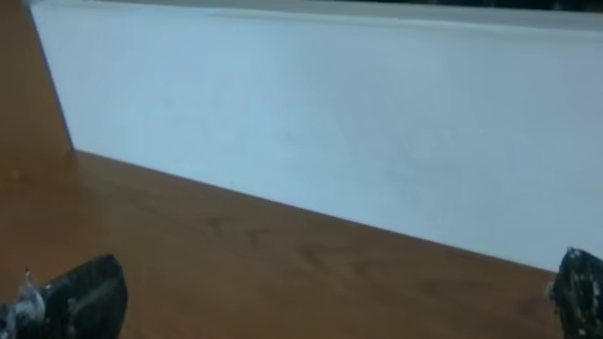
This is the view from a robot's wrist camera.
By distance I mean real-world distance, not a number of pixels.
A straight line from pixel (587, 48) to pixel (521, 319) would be 14.0 in long.
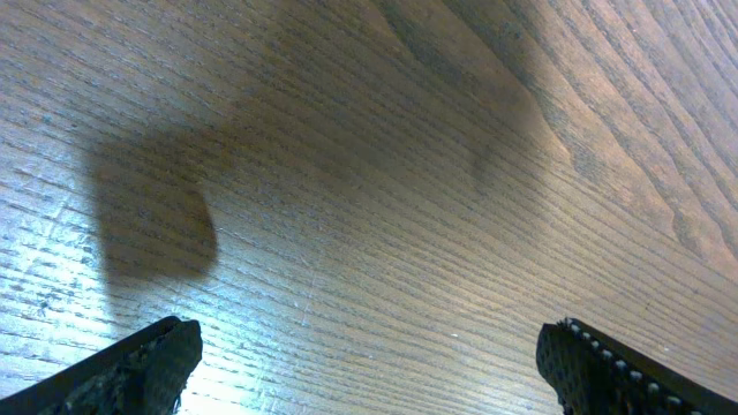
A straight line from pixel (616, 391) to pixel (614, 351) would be 0.3 in long.
